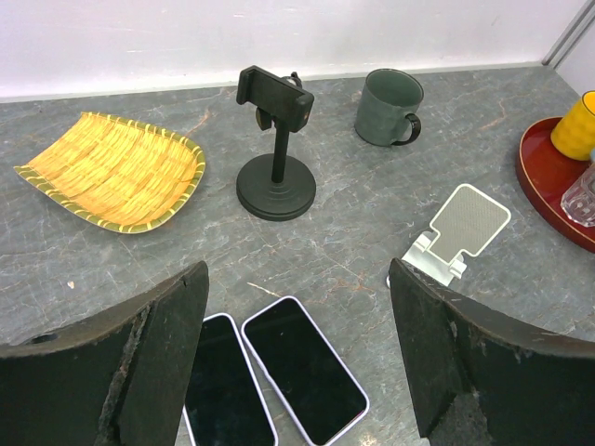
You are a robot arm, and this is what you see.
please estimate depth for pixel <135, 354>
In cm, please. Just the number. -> 8.4
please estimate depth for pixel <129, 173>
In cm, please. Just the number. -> 49.5
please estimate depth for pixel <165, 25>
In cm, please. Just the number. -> 55.0
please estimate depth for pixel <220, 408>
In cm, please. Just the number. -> 35.4
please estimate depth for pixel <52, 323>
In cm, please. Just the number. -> 38.7
